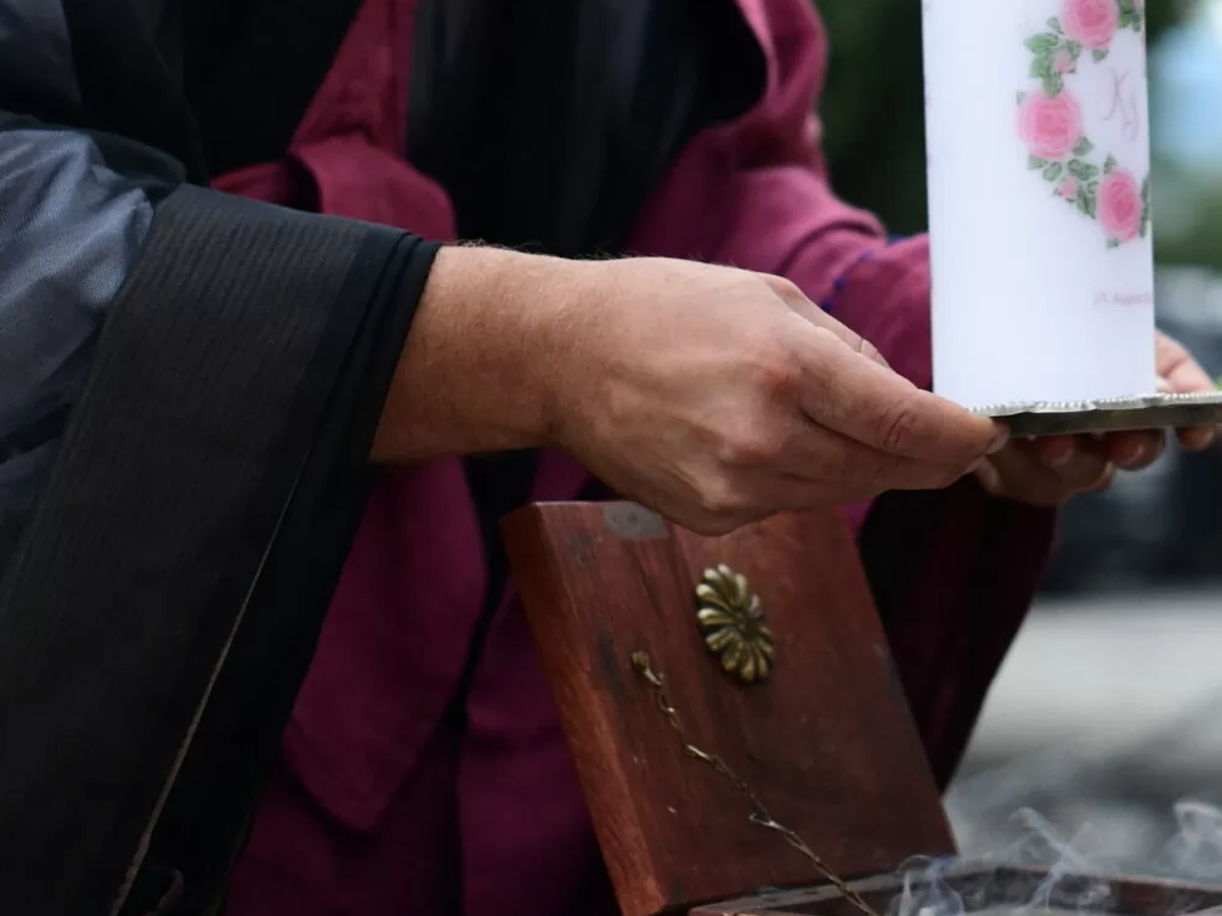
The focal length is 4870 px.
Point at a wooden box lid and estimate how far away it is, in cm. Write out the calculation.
Location: (740, 724)
Edges: (547, 507), (877, 870)
Span in the image = sqrt((877 - 547)^2 + (870 - 507)^2) = 491 px
True span ≈ 15.9 cm
Depth = focal length * true span / span in the image = 4870 * 15.9 / 491 = 157.7 cm
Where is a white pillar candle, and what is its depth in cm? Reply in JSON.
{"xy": [1035, 92], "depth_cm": 146.5}
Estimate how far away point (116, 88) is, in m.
1.58
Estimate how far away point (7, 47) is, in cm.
153.4
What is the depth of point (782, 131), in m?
1.96
